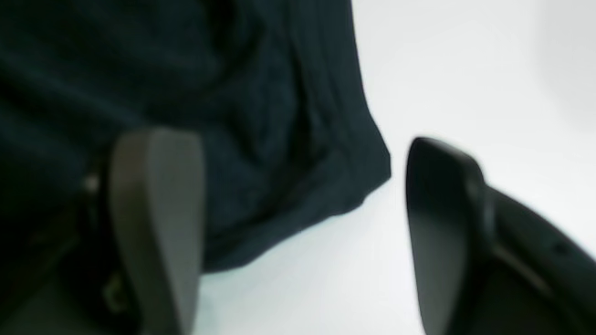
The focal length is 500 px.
Tell me how far it is between the spot at pixel <494, 170> and the shirt near <266, 109>. Round it.
10 centimeters.
Of the shirt near <266, 109> and the spot at pixel <551, 138>, which has the smaller depth?
The shirt near <266, 109>.
How far back from the lens is the spot at pixel <547, 268>? Round it.
7 centimeters.
Which of the spot at pixel <557, 14> and the spot at pixel <20, 205> is the camera farther from?
The spot at pixel <557, 14>.
Along the viewing direction, how far away is the spot at pixel <31, 47>? Round it.
15 centimeters.
Need the farther of the spot at pixel <319, 296> and the spot at pixel <494, 170> from the camera.
The spot at pixel <494, 170>.
